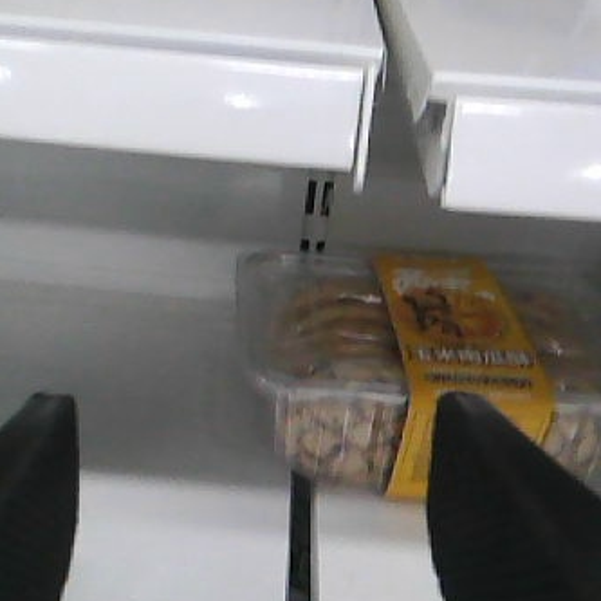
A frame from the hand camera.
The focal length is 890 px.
Input: Determine if the yellow label at pixel x=462, y=340 is positioned left of the end effector. Return a boolean.
Output: False
Input: What's the range from the camera to the yellow label at pixel x=462, y=340? Answer in a sentence.
Output: The yellow label at pixel x=462, y=340 is at a depth of 473 millimetres.
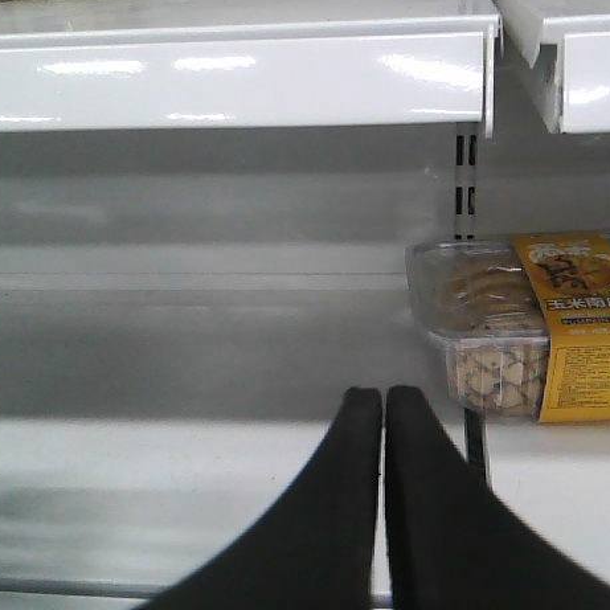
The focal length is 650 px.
Input: Determine if the yellow label at pixel x=604, y=322 is positioned left of the end effector. Return a boolean.
Output: False
Input: What's the range from the camera to the yellow label at pixel x=604, y=322? Answer in a sentence.
Output: The yellow label at pixel x=604, y=322 is at a depth of 408 millimetres.
